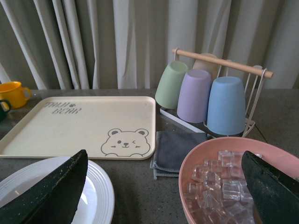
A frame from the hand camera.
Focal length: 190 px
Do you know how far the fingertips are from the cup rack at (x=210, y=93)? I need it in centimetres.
Distance is 31.3 centimetres.
